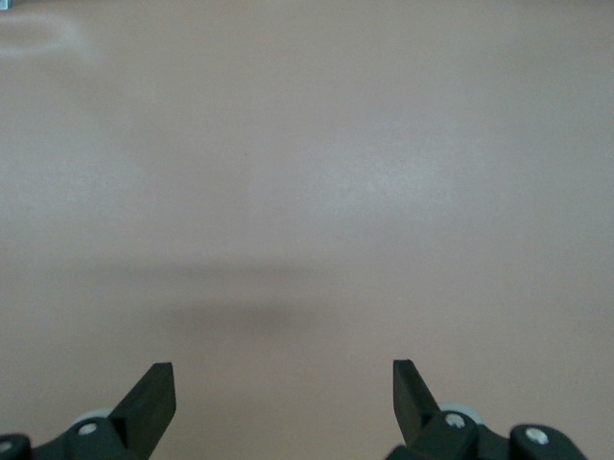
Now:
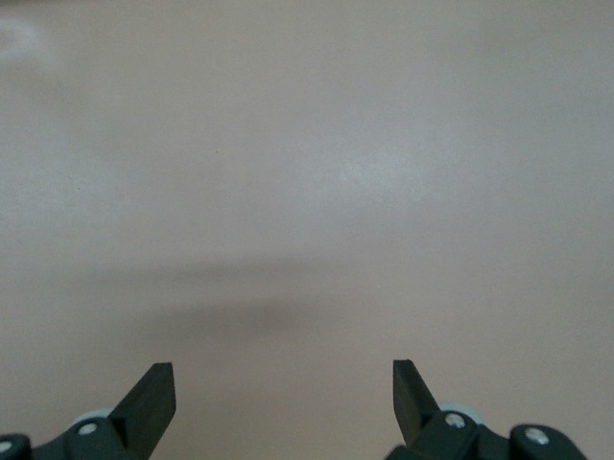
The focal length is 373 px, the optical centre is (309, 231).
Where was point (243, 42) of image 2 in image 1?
[278, 47]
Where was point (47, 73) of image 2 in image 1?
[84, 68]
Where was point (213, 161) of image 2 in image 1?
[241, 163]
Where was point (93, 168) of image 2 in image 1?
[122, 163]
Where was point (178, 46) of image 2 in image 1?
[214, 48]
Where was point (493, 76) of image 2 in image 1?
[527, 93]
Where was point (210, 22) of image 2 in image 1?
[247, 26]
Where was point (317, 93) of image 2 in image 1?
[349, 101]
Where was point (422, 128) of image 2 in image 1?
[453, 142]
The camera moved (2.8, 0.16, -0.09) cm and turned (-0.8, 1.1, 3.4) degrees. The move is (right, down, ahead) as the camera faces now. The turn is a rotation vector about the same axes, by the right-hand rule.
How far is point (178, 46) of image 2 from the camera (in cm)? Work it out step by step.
Match in image 1: (214, 48)
Lens distortion: small
Corrected for the turn = (214, 48) rotated by (0.8, -1.1, -3.4) degrees = (195, 47)
Shift in x = 195 - 178 = 17 px
Pixels from centre = 195 - 309 = -114 px
Depth = (focal length * move right - pixels from centre * move ahead) / shift = (373 * 2.8 - (-114) * (-0.09)) / 17 = (1044.4 - 10.26) / 17 = 1034.14 / 17 = 60.8 cm
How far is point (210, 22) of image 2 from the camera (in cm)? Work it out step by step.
Match in image 1: (247, 26)
Lens distortion: small
Corrected for the turn = (247, 26) rotated by (0.8, -1.1, -3.4) degrees = (227, 23)
Shift in x = 227 - 210 = 17 px
Pixels from centre = 227 - 309 = -82 px
Depth = (focal length * move right - pixels from centre * move ahead) / shift = (373 * 2.8 - (-82) * (-0.09)) / 17 = (1044.4 - 7.38) / 17 = 1037.02 / 17 = 61.0 cm
